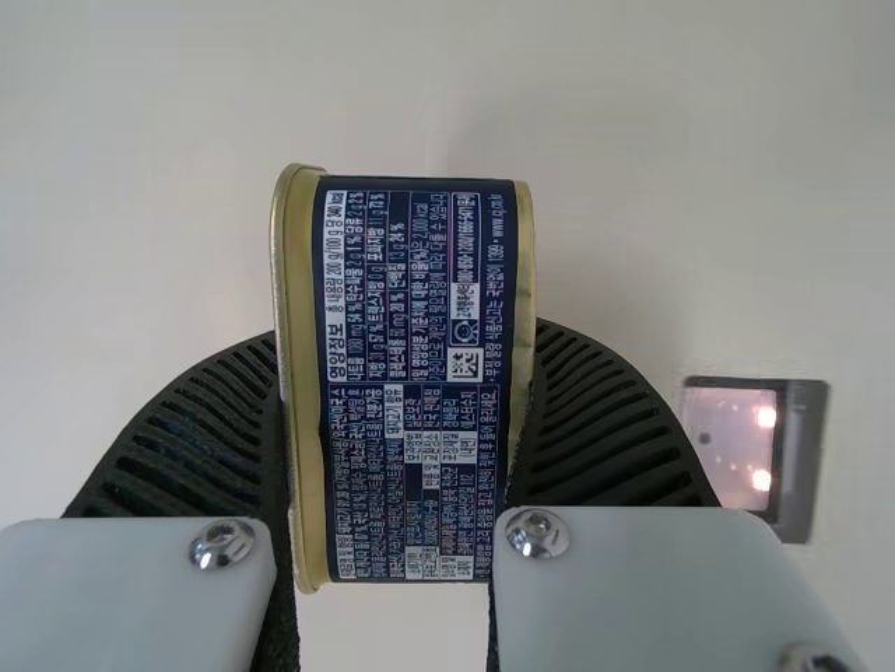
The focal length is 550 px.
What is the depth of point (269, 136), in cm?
20.3
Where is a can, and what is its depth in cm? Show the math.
Location: (406, 273)
Edges: (401, 178), (410, 580)
Apparent span = √((410 - 401)² + (580 - 178)²) = 402 px
Real span ≈ 7.7 cm
Depth = focal length · real span / apparent span = 550 · 7.7 / 402 = 10.5 cm
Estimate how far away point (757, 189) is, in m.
0.196
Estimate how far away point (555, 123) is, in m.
0.197
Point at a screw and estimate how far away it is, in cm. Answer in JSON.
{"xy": [225, 542], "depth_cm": 6.1}
